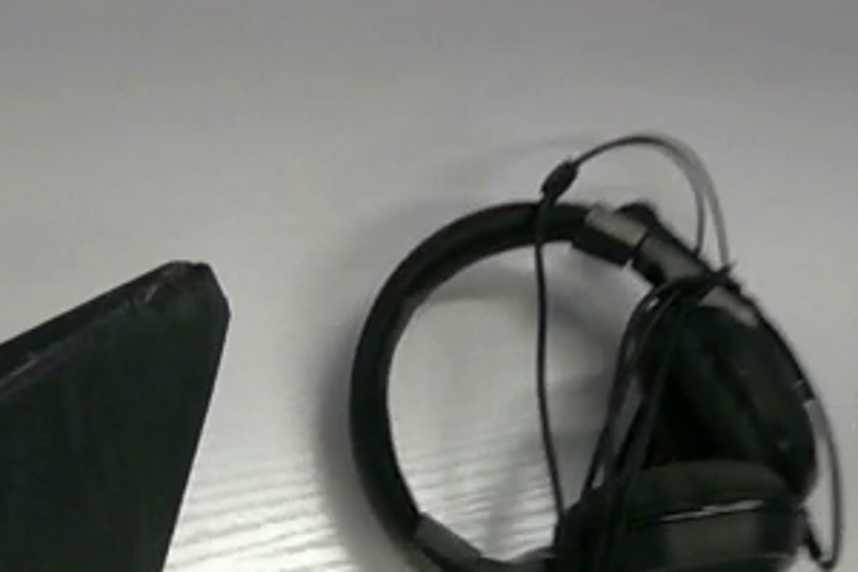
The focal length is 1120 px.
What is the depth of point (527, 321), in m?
0.480
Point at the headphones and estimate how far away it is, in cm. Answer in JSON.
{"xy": [684, 524], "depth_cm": 37.7}
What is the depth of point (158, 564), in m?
0.137
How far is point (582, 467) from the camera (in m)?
0.453
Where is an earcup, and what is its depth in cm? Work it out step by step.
Pixel: (730, 396)
Edge pixels: (641, 362), (811, 421)
Size in pixels = sqrt((811 - 641)^2 + (421 - 362)^2) = 180 px
True size ≈ 6.9 cm
Depth = focal length * true size / size in pixels = 1120 * 6.9 / 180 = 42.9 cm
